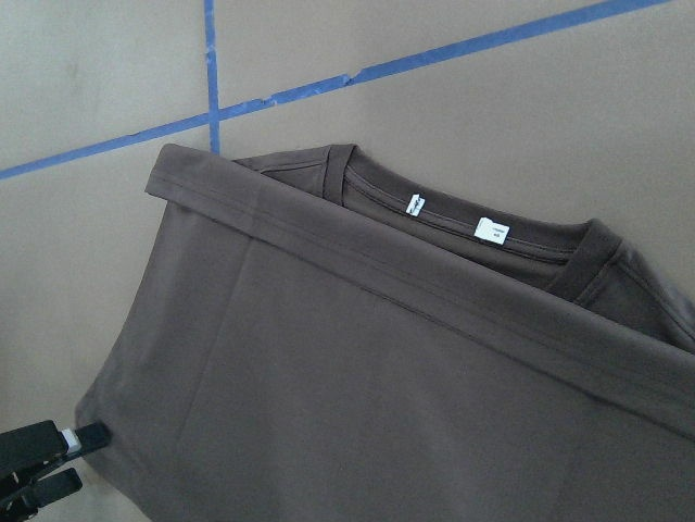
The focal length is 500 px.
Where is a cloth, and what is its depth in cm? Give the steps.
Position in the image: (312, 363)
Edges: (121, 332), (670, 334)
Apparent span = √((670 − 121)² + (334 − 332)²) = 549 px
True span ≈ 41.5 cm
Distance = focal length × true span / apparent span = 500 × 41.5 / 549 = 37.8 cm
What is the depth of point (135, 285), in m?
0.445
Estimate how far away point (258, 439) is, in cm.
37.9
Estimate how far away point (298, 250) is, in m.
0.376
